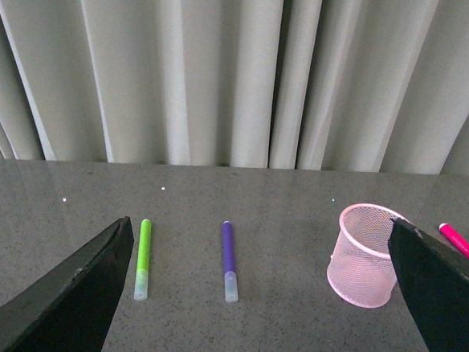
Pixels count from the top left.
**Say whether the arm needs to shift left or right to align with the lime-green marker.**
Left.

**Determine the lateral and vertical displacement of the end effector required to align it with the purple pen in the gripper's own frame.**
0.7 cm to the left and 26.2 cm down.

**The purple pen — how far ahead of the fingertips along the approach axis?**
25.0 cm.

